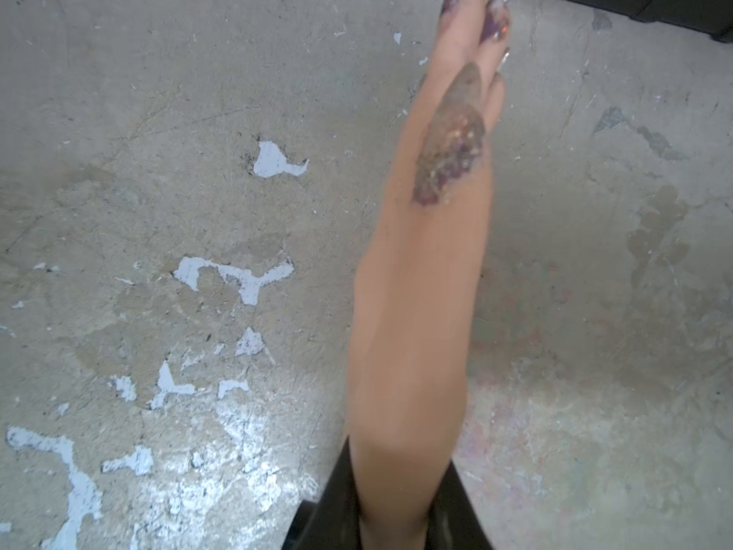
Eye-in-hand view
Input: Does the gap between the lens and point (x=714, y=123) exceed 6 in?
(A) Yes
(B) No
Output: A
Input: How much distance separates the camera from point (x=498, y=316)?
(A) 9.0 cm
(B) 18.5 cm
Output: B
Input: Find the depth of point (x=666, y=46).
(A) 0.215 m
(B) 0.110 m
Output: A
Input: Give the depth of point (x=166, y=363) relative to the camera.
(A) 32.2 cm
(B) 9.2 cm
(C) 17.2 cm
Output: C
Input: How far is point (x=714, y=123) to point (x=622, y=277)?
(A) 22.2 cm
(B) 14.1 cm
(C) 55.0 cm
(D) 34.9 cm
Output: B
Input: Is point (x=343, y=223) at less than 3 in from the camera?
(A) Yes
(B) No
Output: B
